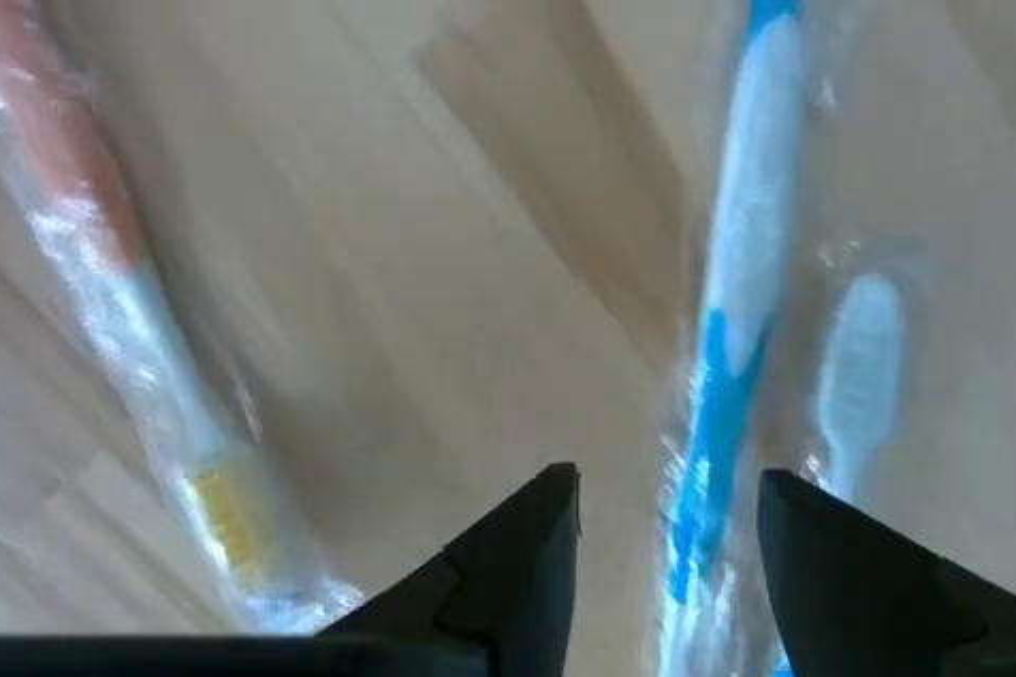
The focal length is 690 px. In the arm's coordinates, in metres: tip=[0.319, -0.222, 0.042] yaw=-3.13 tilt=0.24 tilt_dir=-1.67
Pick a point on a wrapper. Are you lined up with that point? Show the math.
Wrapper: at (18, 95)
Where the gripper would land: (654, 466)
Offset right in the picture ≈ -0.113 m
Offset up in the picture ≈ 0.070 m
Picture right, in the arm's axes = (cos(yaw), sin(yaw)) = (cos(-3.13), sin(-3.13)) = (-1.000, -0.012)
Picture up, in the arm's axes = (-sin(yaw), cos(yaw)) = (0.012, -1.000)
Move = offset right * picture right + offset up * picture up = -0.113 * (-1.000, -0.012) + 0.070 * (0.012, -1.000) = (0.114, -0.069) m
Target = tip + move = (0.319, -0.222) + (0.114, -0.069) = (0.433, -0.291) m
Distance to move = sqrt(0.114^2 + (-0.069)^2) = 0.133 m
Lined up (within 0.02 m)? 0.133 >= 0.02, so no
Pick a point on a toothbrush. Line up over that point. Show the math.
Toothbrush: at (758, 180)
Where the gripper would land: (654, 466)
Offset right in the picture ≈ 0.019 m
Offset up in the picture ≈ 0.055 m
Picture right, in the arm's axes = (cos(yaw), sin(yaw)) = (cos(-3.13), sin(-3.13)) = (-1.000, -0.012)
Picture up, in the arm's axes = (-sin(yaw), cos(yaw)) = (0.012, -1.000)
Move = offset right * picture right + offset up * picture up = 0.019 * (-1.000, -0.012) + 0.055 * (0.012, -1.000) = (-0.018, -0.055) m
Target = tip + move = (0.319, -0.222) + (-0.018, -0.055) = (0.301, -0.277) m
Distance to move = sqrt((-0.018)^2 + (-0.055)^2) = 0.058 m
Lined up before moving (within 0.02 m)? 0.058 >= 0.02, so no
